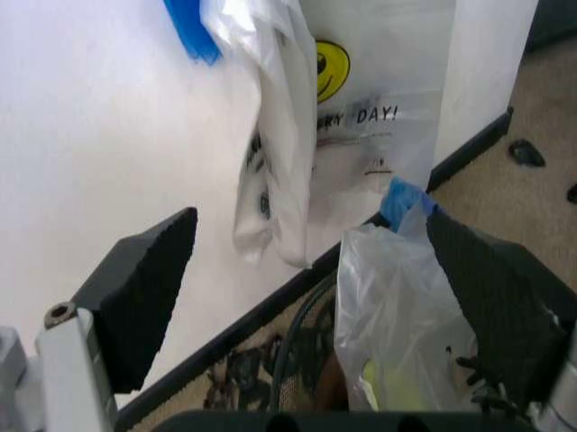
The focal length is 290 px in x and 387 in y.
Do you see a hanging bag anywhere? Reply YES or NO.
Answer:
YES
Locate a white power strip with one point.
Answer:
I'd need a view that shows the white power strip, and this one doesn't.
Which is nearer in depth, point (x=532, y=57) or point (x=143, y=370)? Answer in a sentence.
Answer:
Comparing point (x=532, y=57) with point (x=143, y=370), the nearer to the camera is point (x=143, y=370).
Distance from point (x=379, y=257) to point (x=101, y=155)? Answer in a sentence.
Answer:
Taking depth into account, point (x=101, y=155) and point (x=379, y=257) are 0.307 meters apart.
